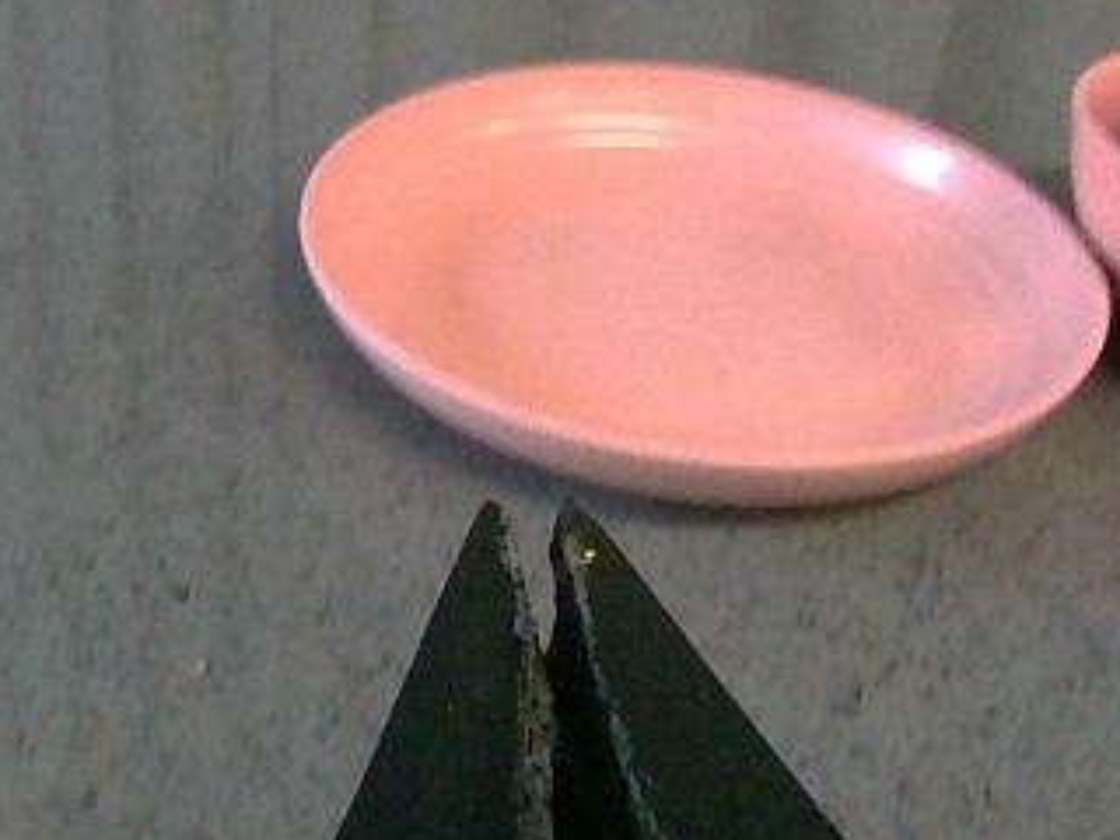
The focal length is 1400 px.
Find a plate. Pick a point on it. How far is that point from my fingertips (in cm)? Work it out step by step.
Where the fingertips would meet: pixel (499, 520), depth ≈ 10.2 cm
Plate: pixel (701, 285), depth ≈ 36.2 cm
Ahead = object depth - fingertip depth = 36.2 - 10.2 = 26.0 cm
Right of the fingertips ≈ 7.5 cm
Down from the fingertips ≈ -0.6 cm
Straight-line distance = √(ahead² + right² + down²) = √(26.0² + 7.5² + (-0.6)²) = 27.1 cm
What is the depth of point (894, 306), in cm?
35.2
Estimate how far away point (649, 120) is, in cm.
43.0
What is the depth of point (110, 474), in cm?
29.7
